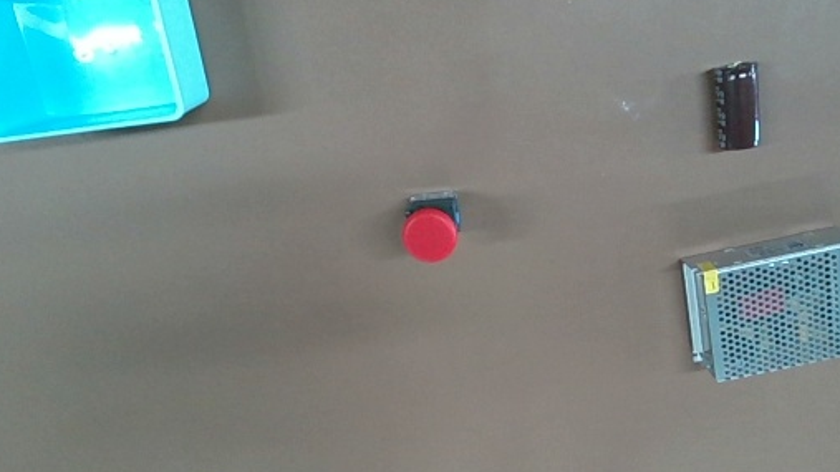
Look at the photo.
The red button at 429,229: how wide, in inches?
Around 1.4 in, I'd say.

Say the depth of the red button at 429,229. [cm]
The depth is 44.5 cm.

